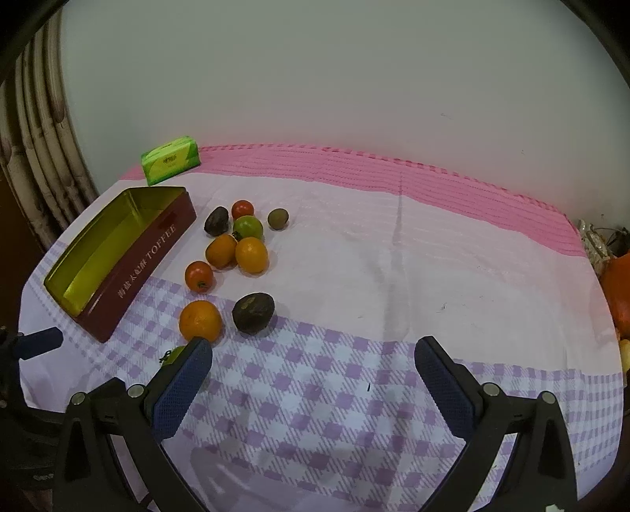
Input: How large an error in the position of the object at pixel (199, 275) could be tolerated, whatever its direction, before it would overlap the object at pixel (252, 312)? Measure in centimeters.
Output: about 4.5 centimeters
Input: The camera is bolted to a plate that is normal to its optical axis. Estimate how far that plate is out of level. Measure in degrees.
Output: about 44 deg
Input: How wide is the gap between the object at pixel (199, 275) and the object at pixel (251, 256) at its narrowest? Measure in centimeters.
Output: about 2.8 centimeters
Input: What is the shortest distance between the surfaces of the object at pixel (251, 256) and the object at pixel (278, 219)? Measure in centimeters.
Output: about 4.8 centimeters
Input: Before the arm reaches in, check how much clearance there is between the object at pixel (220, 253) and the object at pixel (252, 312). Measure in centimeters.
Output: about 5.7 centimeters
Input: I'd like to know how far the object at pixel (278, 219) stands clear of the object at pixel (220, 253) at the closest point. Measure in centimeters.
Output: about 5.5 centimeters
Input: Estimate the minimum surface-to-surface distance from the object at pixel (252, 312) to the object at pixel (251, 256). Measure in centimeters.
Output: about 3.9 centimeters
